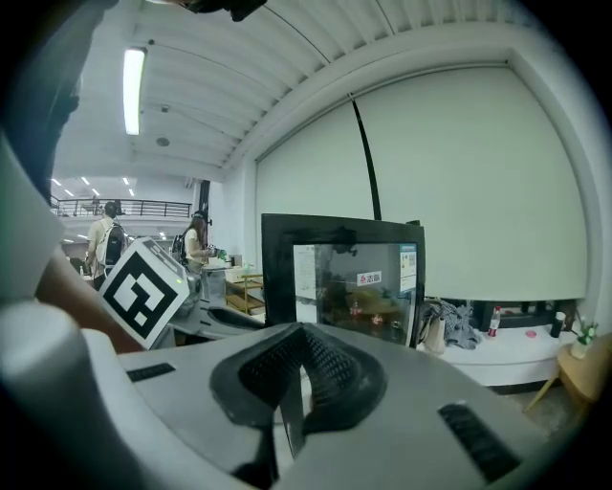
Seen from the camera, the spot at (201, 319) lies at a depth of 0.120 m.
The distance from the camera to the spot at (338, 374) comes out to 0.064 m.
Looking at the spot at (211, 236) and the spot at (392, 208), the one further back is the spot at (211, 236).
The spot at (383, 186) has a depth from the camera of 1.006 m.
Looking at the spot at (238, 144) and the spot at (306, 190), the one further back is the spot at (238, 144).
